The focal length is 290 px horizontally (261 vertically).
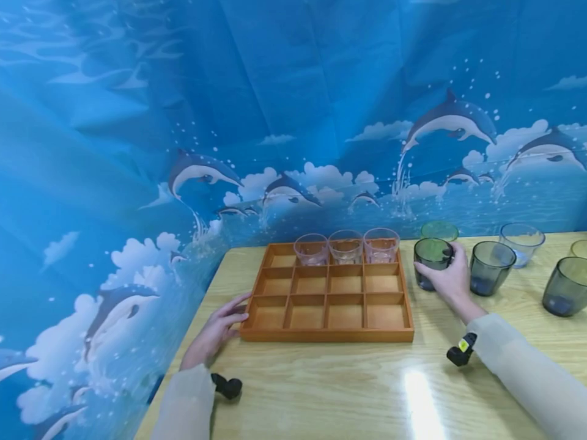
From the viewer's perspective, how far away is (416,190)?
659mm

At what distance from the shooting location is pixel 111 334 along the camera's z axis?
48.6cm

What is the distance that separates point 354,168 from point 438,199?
0.23 metres

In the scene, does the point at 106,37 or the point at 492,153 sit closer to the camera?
the point at 106,37

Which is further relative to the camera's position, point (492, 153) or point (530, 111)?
point (492, 153)

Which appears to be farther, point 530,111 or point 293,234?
point 293,234

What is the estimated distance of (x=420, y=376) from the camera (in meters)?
0.49

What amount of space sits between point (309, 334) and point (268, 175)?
0.41 metres

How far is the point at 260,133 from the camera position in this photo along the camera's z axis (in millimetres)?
656

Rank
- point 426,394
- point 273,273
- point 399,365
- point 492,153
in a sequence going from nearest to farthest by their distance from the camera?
point 426,394 < point 399,365 < point 492,153 < point 273,273

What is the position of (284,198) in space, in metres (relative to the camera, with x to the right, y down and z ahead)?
(-0.021, -0.062, 0.740)

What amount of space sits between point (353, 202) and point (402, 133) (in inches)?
8.57

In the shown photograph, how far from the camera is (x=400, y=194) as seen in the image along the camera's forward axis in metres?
0.67

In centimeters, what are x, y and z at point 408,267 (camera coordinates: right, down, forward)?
(28.0, 12.8, 67.9)

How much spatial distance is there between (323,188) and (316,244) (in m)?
0.17

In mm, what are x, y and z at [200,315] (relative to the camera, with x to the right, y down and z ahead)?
(-215, 245, 705)

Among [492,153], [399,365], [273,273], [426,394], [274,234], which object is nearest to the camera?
[426,394]

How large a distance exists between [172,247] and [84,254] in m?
0.22

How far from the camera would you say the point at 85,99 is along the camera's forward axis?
17.74 inches

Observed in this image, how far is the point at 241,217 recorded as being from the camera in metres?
0.82

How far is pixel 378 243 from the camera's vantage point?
748 millimetres

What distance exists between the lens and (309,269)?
2.324ft

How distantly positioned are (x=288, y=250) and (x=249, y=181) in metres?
0.23
